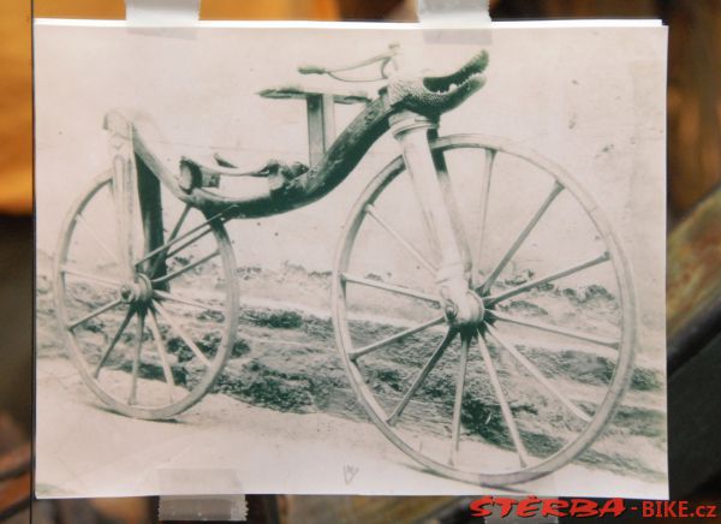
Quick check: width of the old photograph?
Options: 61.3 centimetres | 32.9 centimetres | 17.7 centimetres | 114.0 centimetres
17.7 centimetres

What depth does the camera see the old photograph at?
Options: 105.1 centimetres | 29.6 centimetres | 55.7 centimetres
29.6 centimetres

